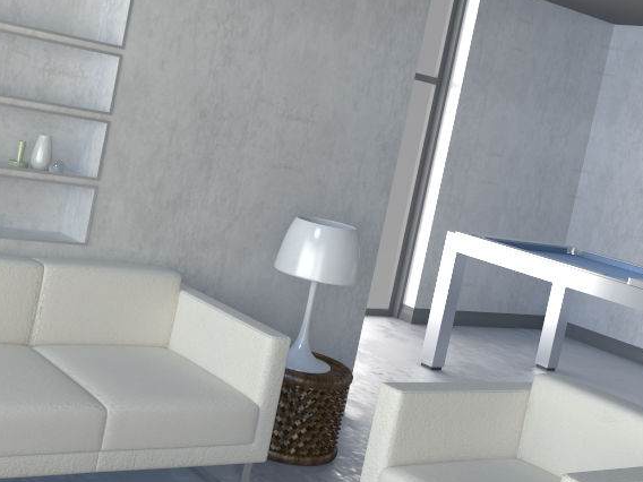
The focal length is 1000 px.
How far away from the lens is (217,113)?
3997 millimetres

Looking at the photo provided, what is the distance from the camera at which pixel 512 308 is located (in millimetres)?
8043

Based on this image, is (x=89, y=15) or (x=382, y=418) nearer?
(x=382, y=418)

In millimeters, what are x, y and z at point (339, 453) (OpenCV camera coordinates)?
(68, 868, 4204)

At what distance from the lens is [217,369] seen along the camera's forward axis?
3.57 m

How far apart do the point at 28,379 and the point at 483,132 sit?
498cm

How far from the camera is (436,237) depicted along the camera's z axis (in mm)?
7333

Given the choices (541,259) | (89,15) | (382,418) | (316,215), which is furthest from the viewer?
(541,259)

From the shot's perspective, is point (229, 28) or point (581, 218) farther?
point (581, 218)

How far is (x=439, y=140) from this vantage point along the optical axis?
7.27 m

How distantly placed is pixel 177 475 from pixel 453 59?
447 cm

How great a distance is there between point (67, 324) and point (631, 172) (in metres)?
5.51

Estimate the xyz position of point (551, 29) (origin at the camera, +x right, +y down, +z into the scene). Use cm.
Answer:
(173, -159, 762)

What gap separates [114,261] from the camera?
386 centimetres

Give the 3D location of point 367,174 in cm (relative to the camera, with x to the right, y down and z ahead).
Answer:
(21, -30, 457)

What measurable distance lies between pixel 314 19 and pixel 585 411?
1944 millimetres

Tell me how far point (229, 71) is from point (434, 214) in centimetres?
352

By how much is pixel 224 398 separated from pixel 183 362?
36cm

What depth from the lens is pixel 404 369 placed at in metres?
5.92

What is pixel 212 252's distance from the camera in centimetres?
414

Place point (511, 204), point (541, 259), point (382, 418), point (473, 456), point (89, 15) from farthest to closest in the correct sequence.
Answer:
1. point (511, 204)
2. point (541, 259)
3. point (89, 15)
4. point (473, 456)
5. point (382, 418)

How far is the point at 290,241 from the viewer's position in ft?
13.0

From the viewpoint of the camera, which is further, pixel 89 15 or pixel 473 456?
pixel 89 15
